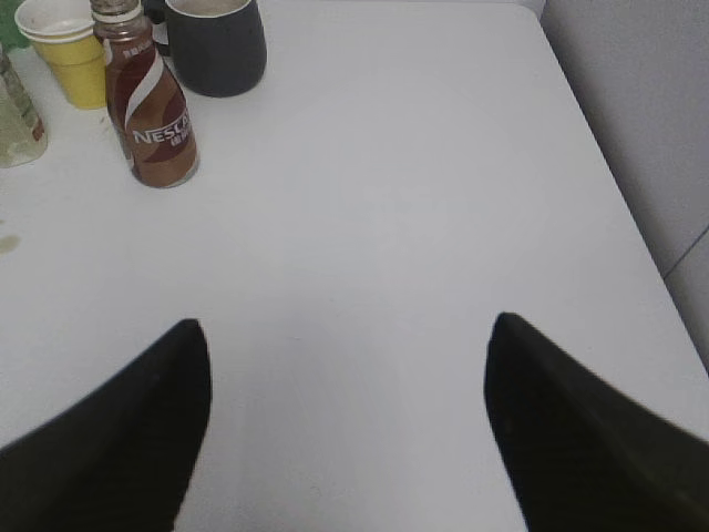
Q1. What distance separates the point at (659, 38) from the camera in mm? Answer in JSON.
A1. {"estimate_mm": 447}

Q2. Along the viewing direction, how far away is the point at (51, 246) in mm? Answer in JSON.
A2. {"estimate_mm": 413}

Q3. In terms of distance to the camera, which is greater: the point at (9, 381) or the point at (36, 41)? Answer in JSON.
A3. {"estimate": "point at (36, 41)"}

